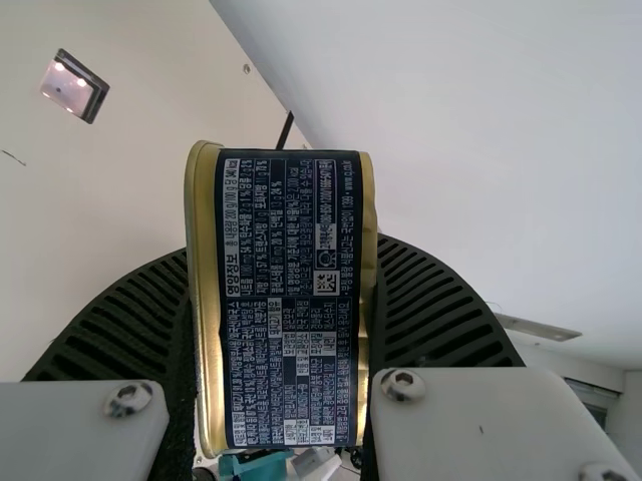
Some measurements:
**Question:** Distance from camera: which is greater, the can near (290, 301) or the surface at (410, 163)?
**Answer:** the surface at (410, 163)

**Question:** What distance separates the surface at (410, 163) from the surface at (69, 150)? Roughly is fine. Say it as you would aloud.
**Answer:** sixty-six centimetres

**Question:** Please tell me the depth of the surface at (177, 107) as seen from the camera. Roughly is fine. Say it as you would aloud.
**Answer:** fifty-four centimetres

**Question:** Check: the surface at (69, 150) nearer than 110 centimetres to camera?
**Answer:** yep

